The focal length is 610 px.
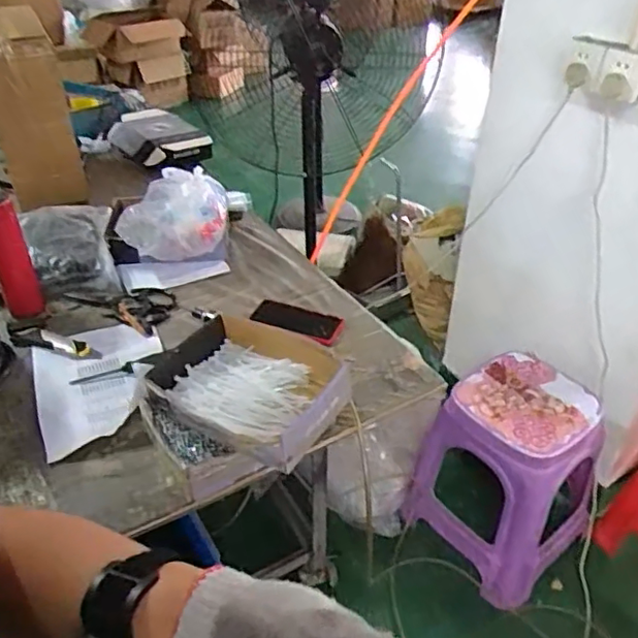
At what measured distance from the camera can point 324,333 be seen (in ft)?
3.703

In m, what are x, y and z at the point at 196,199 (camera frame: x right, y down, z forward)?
(-0.242, -0.236, 1.211)

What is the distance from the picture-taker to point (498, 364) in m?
1.483

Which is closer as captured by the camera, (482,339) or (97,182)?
(97,182)

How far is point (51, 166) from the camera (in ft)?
4.641

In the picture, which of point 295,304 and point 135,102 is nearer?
point 295,304

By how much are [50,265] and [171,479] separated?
0.547m

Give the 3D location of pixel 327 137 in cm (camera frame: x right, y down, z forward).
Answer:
(3.9, -80.9, 273.1)

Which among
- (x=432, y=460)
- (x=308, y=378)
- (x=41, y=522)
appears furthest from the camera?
(x=432, y=460)

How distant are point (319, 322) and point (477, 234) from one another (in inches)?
28.67

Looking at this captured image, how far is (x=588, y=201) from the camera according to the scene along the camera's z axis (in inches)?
56.98

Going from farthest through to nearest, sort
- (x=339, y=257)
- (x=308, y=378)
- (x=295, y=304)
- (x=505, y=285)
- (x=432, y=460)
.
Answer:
(x=339, y=257)
(x=505, y=285)
(x=432, y=460)
(x=295, y=304)
(x=308, y=378)

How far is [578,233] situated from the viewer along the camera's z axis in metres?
1.528

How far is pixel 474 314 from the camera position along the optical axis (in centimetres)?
185.9

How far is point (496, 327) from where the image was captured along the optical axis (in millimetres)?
1835

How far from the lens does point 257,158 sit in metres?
1.715

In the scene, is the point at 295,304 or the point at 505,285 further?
the point at 505,285

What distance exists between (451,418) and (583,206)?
59.9 cm

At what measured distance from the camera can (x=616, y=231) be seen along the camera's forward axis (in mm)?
1463

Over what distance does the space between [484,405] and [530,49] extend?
0.868m

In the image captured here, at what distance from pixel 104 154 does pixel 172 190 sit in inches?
21.87

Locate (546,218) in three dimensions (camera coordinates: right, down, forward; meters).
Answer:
(0.577, -0.255, 1.549)

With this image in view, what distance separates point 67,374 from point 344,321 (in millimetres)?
482
